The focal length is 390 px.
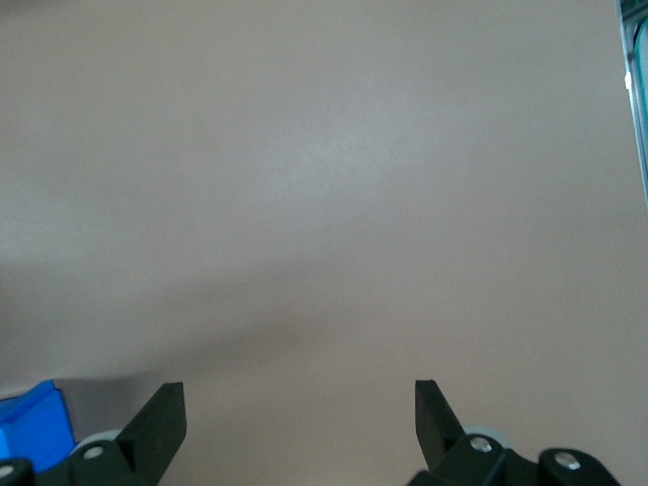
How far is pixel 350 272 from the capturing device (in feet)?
2.140

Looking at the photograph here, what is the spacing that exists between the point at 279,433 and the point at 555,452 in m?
0.652

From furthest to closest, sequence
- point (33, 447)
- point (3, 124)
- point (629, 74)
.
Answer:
point (629, 74) → point (3, 124) → point (33, 447)

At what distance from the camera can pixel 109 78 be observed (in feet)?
1.947

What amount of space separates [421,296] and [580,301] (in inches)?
11.40

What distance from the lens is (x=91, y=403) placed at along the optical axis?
642 mm

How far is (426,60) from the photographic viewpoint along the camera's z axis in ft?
2.049

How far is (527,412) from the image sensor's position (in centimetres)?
70.2

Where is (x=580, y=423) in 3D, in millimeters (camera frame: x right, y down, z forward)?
(467, 329, 712)

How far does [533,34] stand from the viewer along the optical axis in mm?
632

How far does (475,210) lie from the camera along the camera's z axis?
2.154 ft

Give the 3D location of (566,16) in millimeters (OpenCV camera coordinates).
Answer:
(391, -372, 633)

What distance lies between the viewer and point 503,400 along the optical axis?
2.285 ft

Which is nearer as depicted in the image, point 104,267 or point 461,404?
point 104,267

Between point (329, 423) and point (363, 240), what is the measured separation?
1.064ft

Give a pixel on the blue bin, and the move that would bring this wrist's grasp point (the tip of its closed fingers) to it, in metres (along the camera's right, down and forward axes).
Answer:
[34, 420], offset (-0.408, 0.193, 0.394)

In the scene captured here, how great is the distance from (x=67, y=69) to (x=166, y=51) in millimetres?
151
